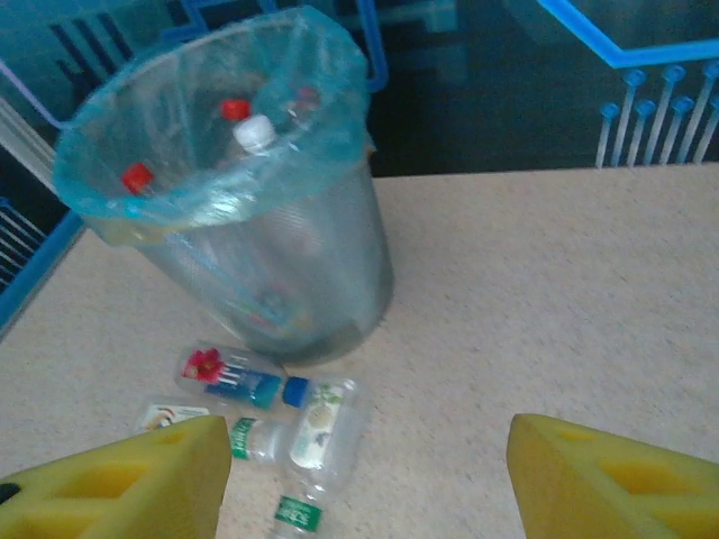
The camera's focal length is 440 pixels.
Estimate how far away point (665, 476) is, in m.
0.07
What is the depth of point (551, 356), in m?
0.44
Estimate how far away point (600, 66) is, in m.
0.48
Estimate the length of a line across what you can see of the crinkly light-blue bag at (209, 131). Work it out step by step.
Real size: about 24.8 cm
Endpoints: (56, 187), (366, 76)
Size in pixels = sqrt((366 - 56)^2 + (187 - 76)^2) = 329 px
